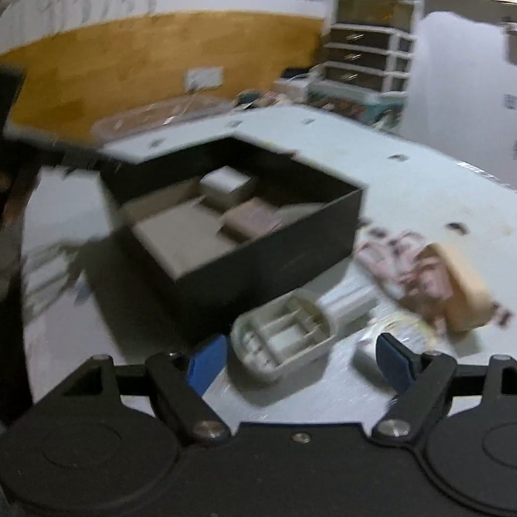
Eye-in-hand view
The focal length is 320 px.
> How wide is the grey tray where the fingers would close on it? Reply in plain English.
The estimated width of the grey tray is 2.5 inches.
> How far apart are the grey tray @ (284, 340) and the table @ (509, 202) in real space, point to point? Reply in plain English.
A string stretched from the grey tray to the table would measure 17.7 inches.
